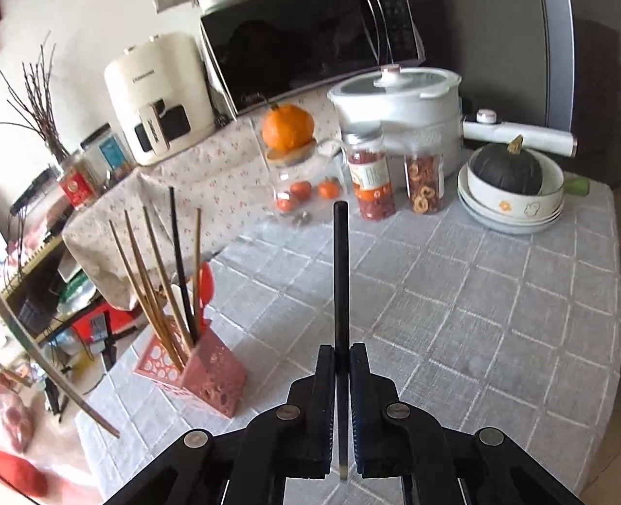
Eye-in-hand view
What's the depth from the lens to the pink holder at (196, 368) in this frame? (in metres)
Approximately 0.253 m.
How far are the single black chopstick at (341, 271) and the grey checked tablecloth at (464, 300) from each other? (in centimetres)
Roughly 25.7 cm in a straight line.
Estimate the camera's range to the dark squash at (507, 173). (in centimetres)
About 31.1 cm.
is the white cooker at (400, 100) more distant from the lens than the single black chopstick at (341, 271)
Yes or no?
Yes.
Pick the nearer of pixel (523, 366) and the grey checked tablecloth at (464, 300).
Pixel (523, 366) is nearer.
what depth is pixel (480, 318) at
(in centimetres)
The depth is 28.8 cm.
